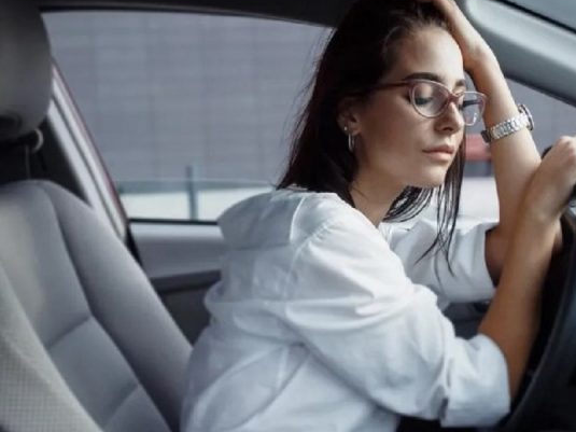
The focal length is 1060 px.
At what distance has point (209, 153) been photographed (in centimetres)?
461

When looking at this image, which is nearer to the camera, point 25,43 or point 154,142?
point 25,43

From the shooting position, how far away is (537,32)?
157cm

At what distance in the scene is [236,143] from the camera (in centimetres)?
443

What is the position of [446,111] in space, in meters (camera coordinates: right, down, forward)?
(0.18, -0.12, 1.21)

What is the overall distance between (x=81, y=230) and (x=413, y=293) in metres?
0.80

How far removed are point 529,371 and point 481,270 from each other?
0.26 metres

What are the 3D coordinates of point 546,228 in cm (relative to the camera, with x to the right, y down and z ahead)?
(29, 1, 119)

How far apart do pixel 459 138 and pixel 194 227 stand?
1675 millimetres

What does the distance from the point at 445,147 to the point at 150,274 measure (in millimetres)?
1655

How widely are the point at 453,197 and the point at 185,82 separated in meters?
3.74

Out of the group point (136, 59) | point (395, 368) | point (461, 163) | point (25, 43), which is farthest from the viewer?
point (136, 59)

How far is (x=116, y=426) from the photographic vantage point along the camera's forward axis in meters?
1.55

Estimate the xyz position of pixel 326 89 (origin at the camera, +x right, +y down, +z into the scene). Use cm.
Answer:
(5, -16, 131)

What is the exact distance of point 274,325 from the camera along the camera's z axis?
1232mm

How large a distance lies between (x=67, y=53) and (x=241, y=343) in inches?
80.5

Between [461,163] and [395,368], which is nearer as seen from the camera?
[395,368]

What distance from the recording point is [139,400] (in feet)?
5.49

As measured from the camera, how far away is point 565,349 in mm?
1072

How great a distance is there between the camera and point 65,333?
5.29ft

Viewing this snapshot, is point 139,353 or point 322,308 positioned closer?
point 322,308

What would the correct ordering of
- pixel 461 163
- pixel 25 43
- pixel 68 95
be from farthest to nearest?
pixel 68 95 > pixel 25 43 > pixel 461 163

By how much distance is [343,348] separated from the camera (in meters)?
1.16
